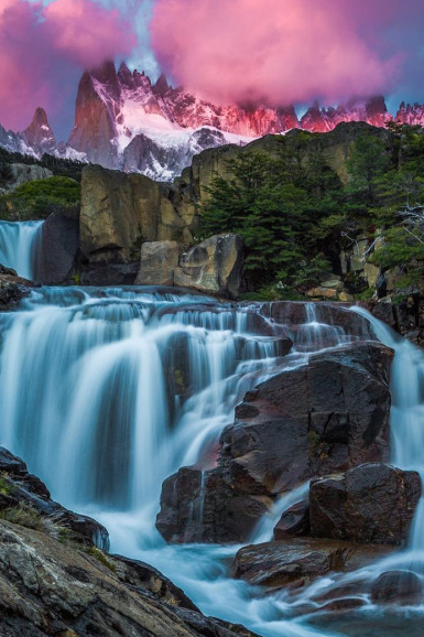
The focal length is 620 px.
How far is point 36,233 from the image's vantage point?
3471cm

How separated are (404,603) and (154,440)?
8139 millimetres

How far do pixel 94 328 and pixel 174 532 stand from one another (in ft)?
29.3

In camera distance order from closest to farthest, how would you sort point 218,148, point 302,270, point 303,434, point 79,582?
point 79,582 → point 303,434 → point 302,270 → point 218,148

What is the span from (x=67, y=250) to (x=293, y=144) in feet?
52.6

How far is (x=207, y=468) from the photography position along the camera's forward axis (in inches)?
551

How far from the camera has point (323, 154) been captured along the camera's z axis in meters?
38.4

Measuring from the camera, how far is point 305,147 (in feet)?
130

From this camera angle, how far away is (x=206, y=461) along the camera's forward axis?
578 inches

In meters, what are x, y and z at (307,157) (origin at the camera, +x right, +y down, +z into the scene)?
(6.06, -10.22, 39.17)

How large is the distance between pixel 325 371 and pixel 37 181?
45.1 metres

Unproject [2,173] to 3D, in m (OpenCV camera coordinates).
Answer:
(-26.03, -18.03, 77.48)

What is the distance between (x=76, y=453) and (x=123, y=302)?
7.76 m

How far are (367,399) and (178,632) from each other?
433 inches

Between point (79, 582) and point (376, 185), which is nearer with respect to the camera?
point (79, 582)

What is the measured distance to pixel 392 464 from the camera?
14.5 meters

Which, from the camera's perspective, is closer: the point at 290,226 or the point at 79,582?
the point at 79,582

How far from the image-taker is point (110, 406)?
17.4m

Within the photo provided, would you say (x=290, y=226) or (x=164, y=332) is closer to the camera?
(x=164, y=332)

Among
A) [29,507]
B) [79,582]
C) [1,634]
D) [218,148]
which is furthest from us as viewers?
[218,148]

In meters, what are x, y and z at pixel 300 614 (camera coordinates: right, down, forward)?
(1.33, 4.44, 9.51)

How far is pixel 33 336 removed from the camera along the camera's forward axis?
64.9 ft

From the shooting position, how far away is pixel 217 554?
12.2m
